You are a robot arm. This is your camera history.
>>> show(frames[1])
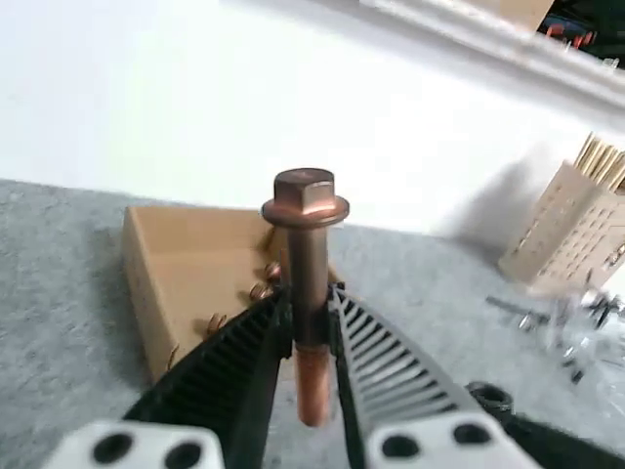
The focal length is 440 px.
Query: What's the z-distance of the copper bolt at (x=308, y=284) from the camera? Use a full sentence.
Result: The z-distance from the camera to the copper bolt at (x=308, y=284) is 11.6 centimeters.
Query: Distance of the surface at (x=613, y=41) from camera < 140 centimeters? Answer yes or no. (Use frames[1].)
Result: yes
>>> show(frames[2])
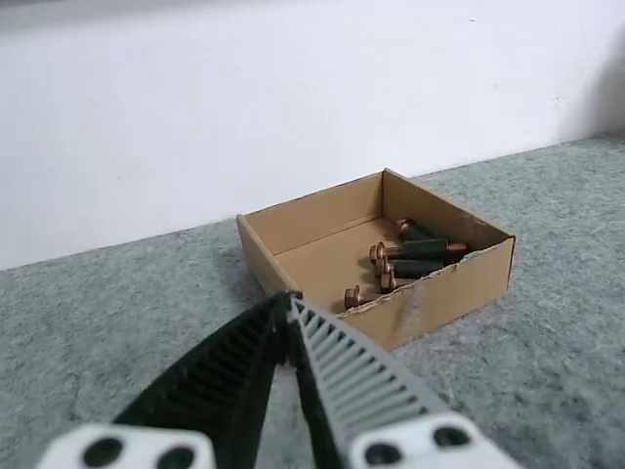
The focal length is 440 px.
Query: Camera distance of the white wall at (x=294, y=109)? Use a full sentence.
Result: The z-distance from the camera to the white wall at (x=294, y=109) is 44.4 centimeters.
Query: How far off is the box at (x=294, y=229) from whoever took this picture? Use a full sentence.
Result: The distance from the camera to the box at (x=294, y=229) is 39.3 centimeters.
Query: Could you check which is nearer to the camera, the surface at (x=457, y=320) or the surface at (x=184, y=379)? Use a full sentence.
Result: Between the surface at (x=184, y=379) and the surface at (x=457, y=320), the nearer to the camera turns out to be the surface at (x=184, y=379).
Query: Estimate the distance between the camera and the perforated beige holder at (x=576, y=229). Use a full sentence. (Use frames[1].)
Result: The perforated beige holder at (x=576, y=229) appears at a camera distance of 58.2 centimeters.
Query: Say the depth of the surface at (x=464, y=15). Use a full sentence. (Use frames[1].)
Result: The surface at (x=464, y=15) lies at roughly 46.8 centimeters from the camera.
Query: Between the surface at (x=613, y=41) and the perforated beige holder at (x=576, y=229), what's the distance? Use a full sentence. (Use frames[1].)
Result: The actual distance between the surface at (x=613, y=41) and the perforated beige holder at (x=576, y=229) is close to 37.3 centimeters.
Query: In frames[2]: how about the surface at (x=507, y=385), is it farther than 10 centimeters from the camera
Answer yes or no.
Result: yes
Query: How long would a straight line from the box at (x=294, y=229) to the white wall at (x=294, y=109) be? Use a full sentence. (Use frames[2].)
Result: The vector from the box at (x=294, y=229) to the white wall at (x=294, y=109) has a length of 13.3 centimeters.
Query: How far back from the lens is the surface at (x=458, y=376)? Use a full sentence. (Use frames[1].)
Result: Measured from the camera, the surface at (x=458, y=376) is 39.1 centimeters away.
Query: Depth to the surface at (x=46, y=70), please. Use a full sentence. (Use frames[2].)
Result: By my estimate, the surface at (x=46, y=70) is 37.5 centimeters from the camera.
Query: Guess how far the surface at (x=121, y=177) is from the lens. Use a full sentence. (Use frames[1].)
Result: The range from the camera to the surface at (x=121, y=177) is 44.1 centimeters.
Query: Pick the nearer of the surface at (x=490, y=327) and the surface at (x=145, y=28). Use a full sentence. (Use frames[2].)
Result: Comparing the surface at (x=490, y=327) with the surface at (x=145, y=28), the nearer to the camera is the surface at (x=490, y=327).
